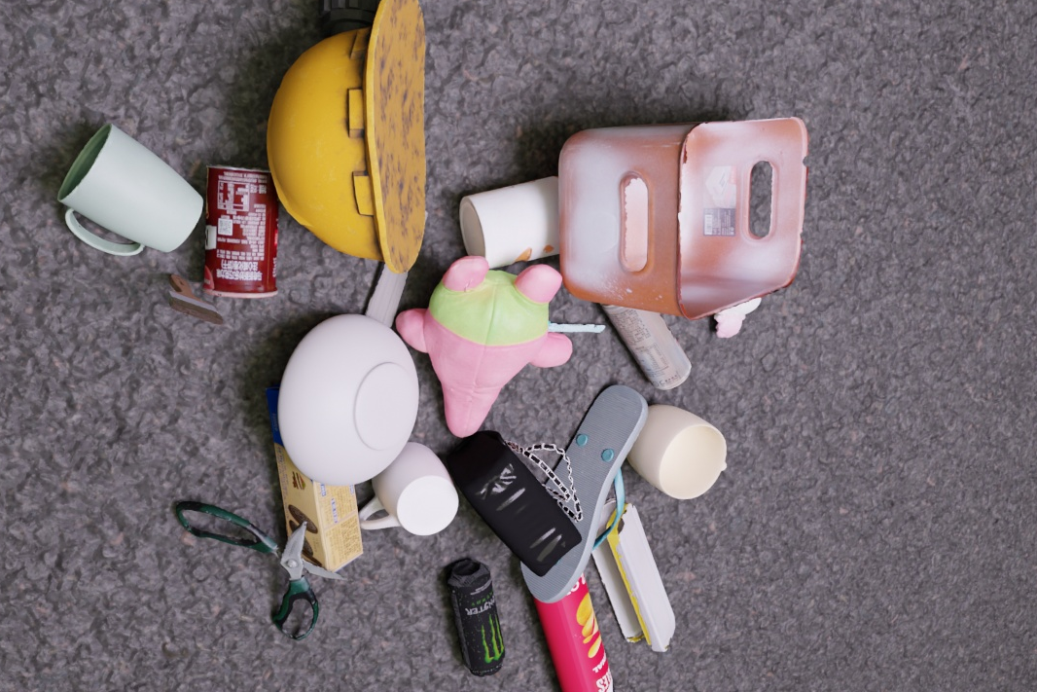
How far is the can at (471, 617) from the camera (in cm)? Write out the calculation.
Endpoints: (464, 558), (489, 675)
True size ≈ 14.2 cm
Size in pixels = sqrt((489 - 464)^2 + (675 - 558)^2) = 120 px
Focal length ≈ 890 px
Distance from the camera = focal length * true size / size in pixels = 890 * 14.2 / 120 = 105.3 cm
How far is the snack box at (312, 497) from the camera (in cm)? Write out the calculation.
Endpoints: (270, 387), (335, 571)
True size ≈ 20.5 cm
Size in pixels = sqrt((335 - 270)^2 + (571 - 387)^2) = 195 px
Distance from the camera = focal length * true size / size in pixels = 890 * 20.5 / 195 = 93.6 cm
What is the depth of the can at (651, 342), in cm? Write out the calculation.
Endpoints: (615, 306), (670, 389)
True size ≈ 11.8 cm
Size in pixels = sqrt((670 - 615)^2 + (389 - 306)^2) = 100 px
Distance from the camera = focal length * true size / size in pixels = 890 * 11.8 / 100 = 105.0 cm
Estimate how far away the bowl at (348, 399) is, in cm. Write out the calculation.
Endpoints: (348, 314), (348, 485)
True size ≈ 17.2 cm
Size in pixels = 485 - 314 = 171 px
Distance from the camera = focal length * true size / size in pixels = 890 * 17.2 / 171 = 89.5 cm
